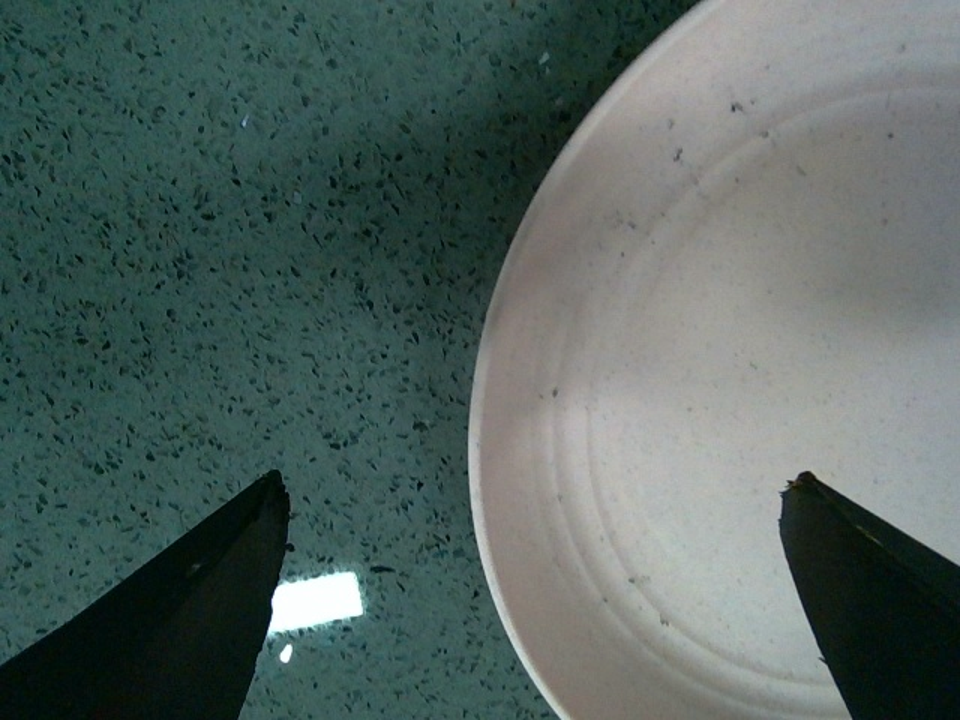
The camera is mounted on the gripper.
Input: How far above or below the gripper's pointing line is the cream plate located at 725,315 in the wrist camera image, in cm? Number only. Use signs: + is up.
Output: +0.7
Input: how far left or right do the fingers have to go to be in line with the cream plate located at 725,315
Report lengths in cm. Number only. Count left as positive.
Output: -5.2
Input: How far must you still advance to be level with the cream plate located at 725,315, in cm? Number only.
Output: 5.7
